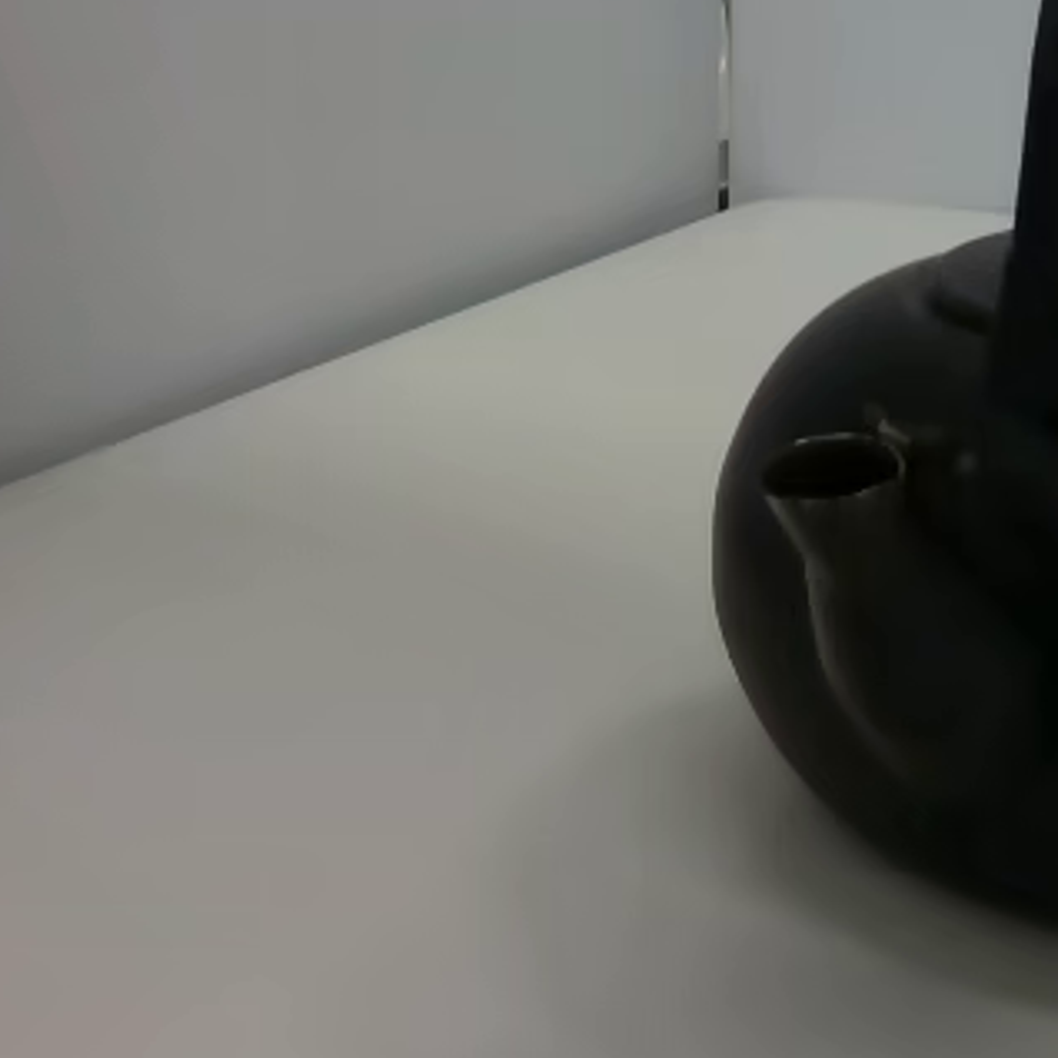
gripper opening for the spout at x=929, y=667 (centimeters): 2.2
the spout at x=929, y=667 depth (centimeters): 25.7
